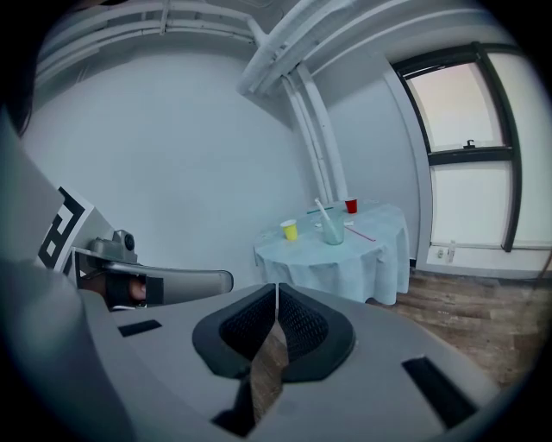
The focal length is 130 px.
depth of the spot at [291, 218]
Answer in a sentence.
Its depth is about 909 mm.

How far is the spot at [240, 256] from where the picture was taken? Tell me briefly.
Approximately 977 mm.

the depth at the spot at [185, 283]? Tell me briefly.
Looks like 81 mm.

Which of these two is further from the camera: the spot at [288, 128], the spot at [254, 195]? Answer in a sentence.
The spot at [288, 128] is further.

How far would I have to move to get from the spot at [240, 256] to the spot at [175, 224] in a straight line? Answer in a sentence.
My estimate is 519 mm.

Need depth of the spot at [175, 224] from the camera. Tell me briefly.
706 mm.

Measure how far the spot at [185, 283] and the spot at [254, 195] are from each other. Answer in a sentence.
They're about 1005 mm apart.

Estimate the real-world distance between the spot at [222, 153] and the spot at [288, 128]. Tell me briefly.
approx 828 mm

